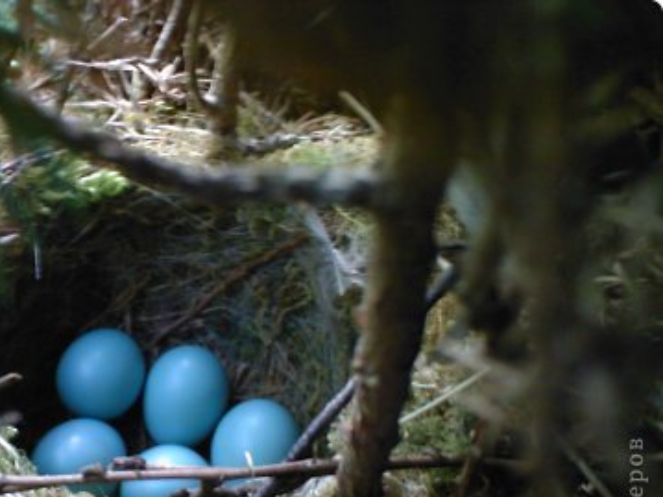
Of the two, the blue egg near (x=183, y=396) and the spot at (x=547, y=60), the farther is the blue egg near (x=183, y=396).
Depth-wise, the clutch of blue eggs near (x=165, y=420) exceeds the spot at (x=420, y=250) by 0.200 m.
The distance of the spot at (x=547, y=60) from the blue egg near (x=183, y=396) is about 0.241 m.
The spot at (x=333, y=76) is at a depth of 0.153 m.
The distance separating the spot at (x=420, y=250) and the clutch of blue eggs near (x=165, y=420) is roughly 0.205 m.
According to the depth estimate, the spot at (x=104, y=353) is 0.382 m from the camera.
